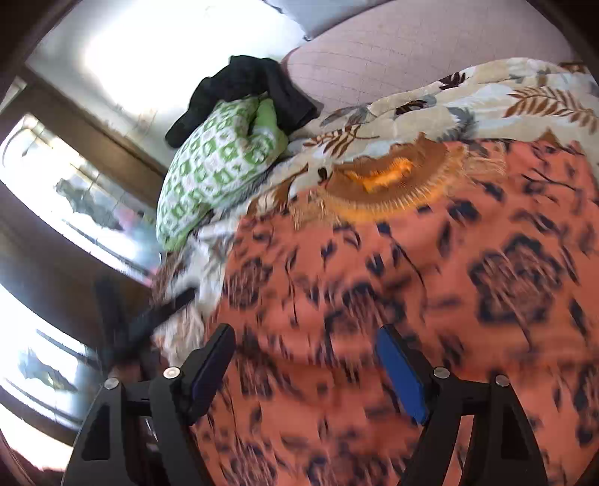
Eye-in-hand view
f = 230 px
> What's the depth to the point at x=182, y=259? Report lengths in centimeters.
about 62.6 cm
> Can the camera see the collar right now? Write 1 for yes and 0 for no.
1
